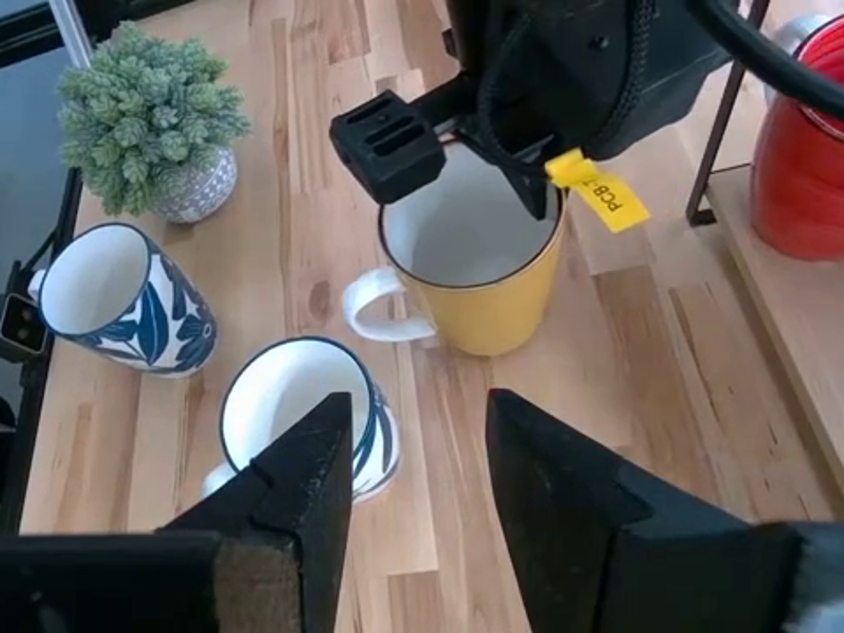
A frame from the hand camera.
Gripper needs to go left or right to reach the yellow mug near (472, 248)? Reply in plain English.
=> In this image, the yellow mug near (472, 248) sits on the gripper's right.
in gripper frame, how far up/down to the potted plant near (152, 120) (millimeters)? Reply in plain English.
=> In the gripper's frame, the vertical correction needed to align with the potted plant near (152, 120) is 45 mm up.
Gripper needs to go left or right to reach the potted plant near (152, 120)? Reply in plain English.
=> In this image, the potted plant near (152, 120) sits on the gripper's left.
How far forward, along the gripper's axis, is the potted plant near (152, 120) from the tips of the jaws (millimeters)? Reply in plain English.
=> Measured along the approach axis, the fingertips are short of the potted plant near (152, 120) by 351 mm.
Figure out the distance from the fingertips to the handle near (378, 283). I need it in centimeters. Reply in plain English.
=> The handle near (378, 283) lies roughly 20.5 cm from the fingertips.
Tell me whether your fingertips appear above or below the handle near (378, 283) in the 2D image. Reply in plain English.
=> The fingertips appear below the handle near (378, 283) in the 2D image.
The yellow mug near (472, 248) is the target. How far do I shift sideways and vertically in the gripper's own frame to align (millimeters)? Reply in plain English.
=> In the gripper's own frame, pointing the fingers straight at the yellow mug near (472, 248) calls for a shift of 48 mm right and 22 mm down.
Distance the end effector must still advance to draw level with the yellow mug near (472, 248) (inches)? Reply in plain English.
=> To be level with the yellow mug near (472, 248), the gripper must still advance 8.8 in.
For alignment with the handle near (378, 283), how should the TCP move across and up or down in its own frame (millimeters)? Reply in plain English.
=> The alignment correction needed for the handle near (378, 283) in the gripper frame is 5 mm left and 36 mm down.
